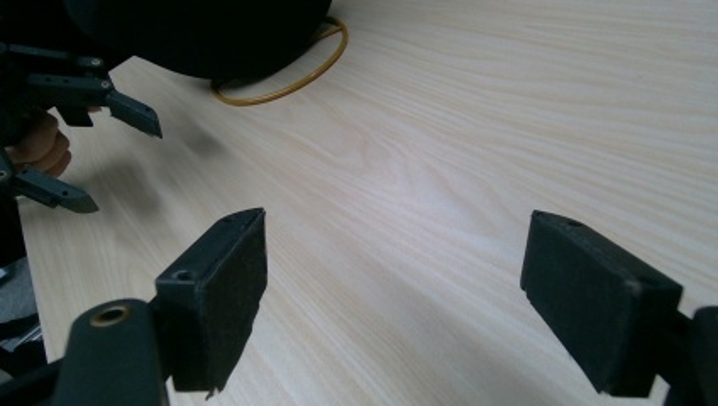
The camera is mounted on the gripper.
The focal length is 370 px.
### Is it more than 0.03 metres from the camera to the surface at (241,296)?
Yes.

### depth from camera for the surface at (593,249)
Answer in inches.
Around 2.9 inches.

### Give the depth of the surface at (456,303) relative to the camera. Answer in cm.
Around 18.3 centimetres.

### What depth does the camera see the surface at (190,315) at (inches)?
Around 2.5 inches.

